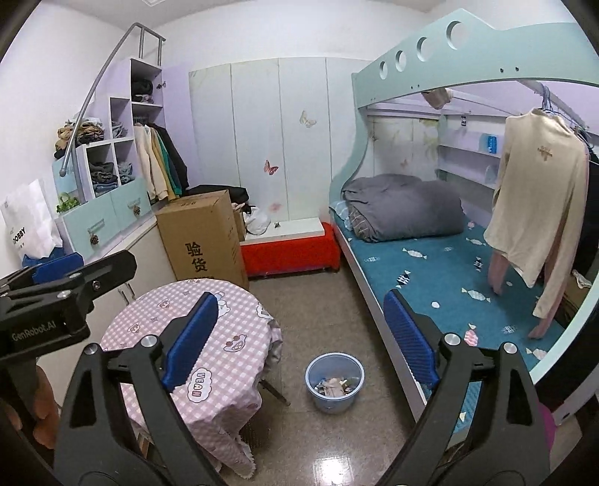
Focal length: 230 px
Prompt: Find the distance between the surface at 341,340 and the camera.
Response: about 1.3m

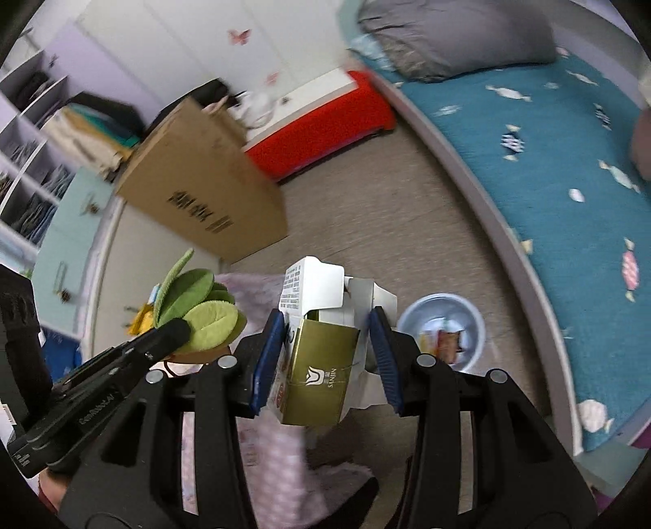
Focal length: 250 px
Prompt: Find the distance between the surface at 435,103 and the camera.
Response: about 0.7m

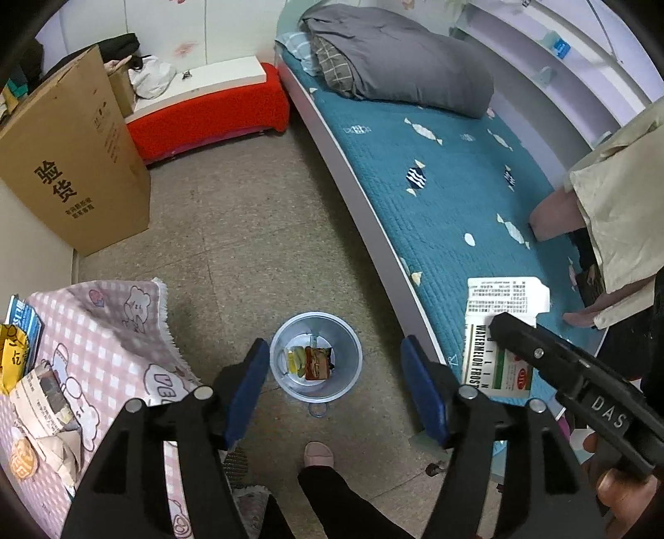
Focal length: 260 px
Prompt: Find the distance between the surface at 190,357 and the camera.
Response: about 0.8m

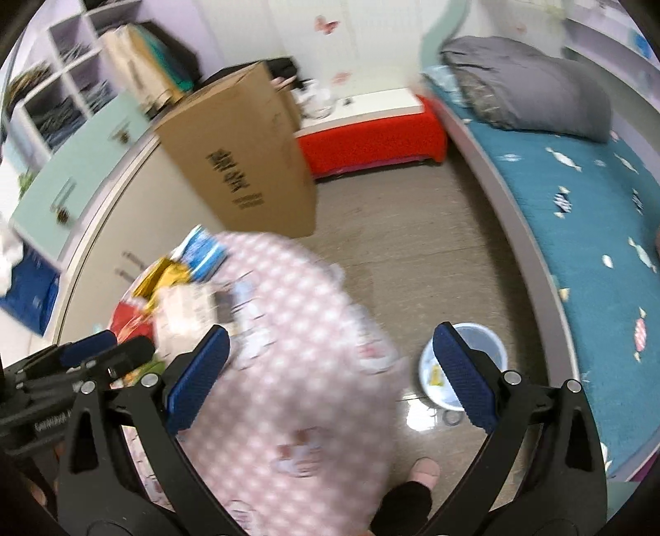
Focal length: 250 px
Prompt: Find the distance between the surface at 422,80 and the camera.
Response: about 1.2m

